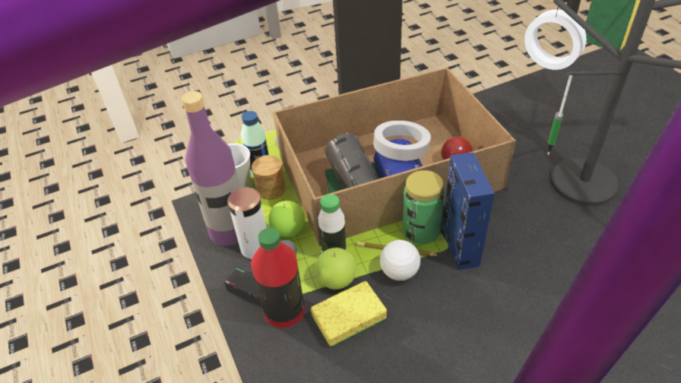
Q: Can you tell if the surface at (x=210, y=235) is more than 0.6 m away from the camera?
A: yes
Q: Can you tell if the jar at (x=422, y=207) is more than 2 m away from the camera?
A: no
Q: Can you tell if the surface at (x=470, y=99) is more than 2 m away from the camera?
A: no
